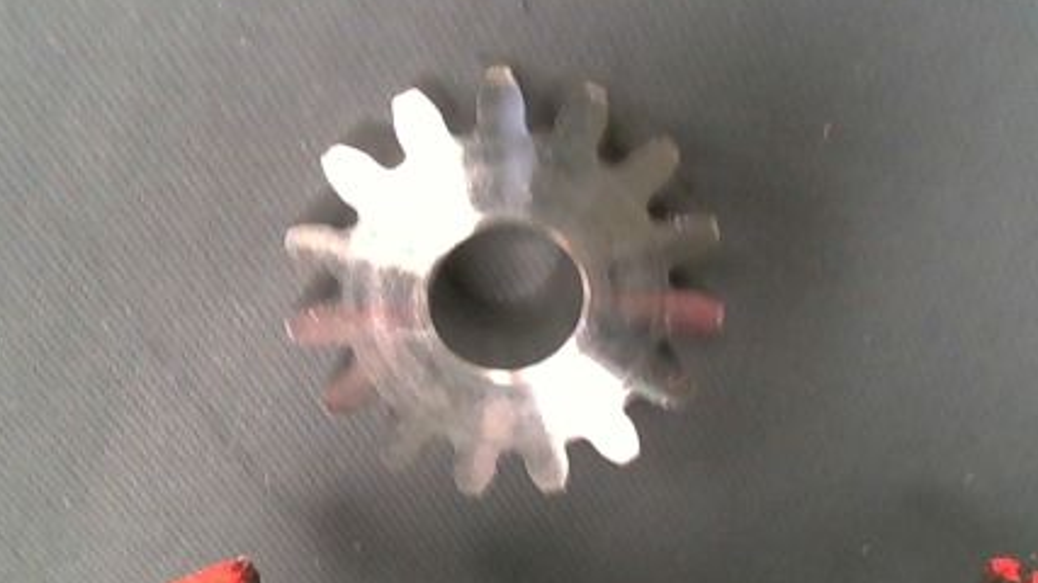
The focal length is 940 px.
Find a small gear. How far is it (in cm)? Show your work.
Pixel: (501, 180)
Opposite edges: (347, 146), (645, 399)
Span in pixels = √((645 − 347)² + (399 − 146)²) = 391 px
Physical span ≈ 3.9 cm
Depth = focal length × physical span / span in pixels = 940 × 3.9 / 391 = 9.4 cm
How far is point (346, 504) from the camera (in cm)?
12.4
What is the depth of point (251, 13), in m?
0.10
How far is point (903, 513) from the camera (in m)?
0.13
